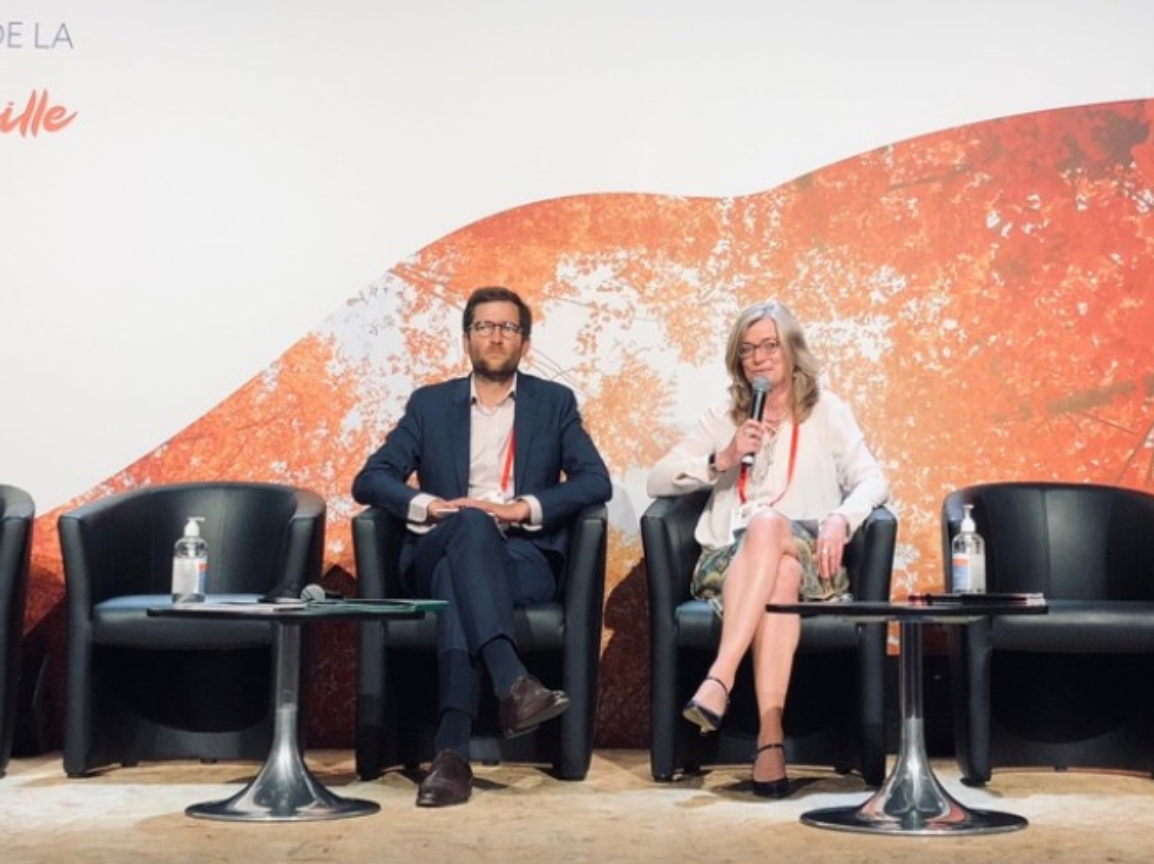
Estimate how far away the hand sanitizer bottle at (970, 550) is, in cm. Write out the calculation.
Endpoints: (966, 505), (968, 594)
Physical span ≈ 19.7 cm
Span in pixels = sqrt((968 - 966)^2 + (594 - 505)^2) = 89 px
Focal length ≈ 1730 px
Distance = focal length * physical span / span in pixels = 1730 * 19.7 / 89 = 382.9 cm
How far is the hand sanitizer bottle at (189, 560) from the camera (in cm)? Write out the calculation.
Endpoints: (193, 516), (187, 603)
Physical span ≈ 19.4 cm
Span in pixels = sqrt((193 - 187)^2 + (603 - 516)^2) = 87 px
Distance = focal length * physical span / span in pixels = 1730 * 19.4 / 87 = 385.8 cm
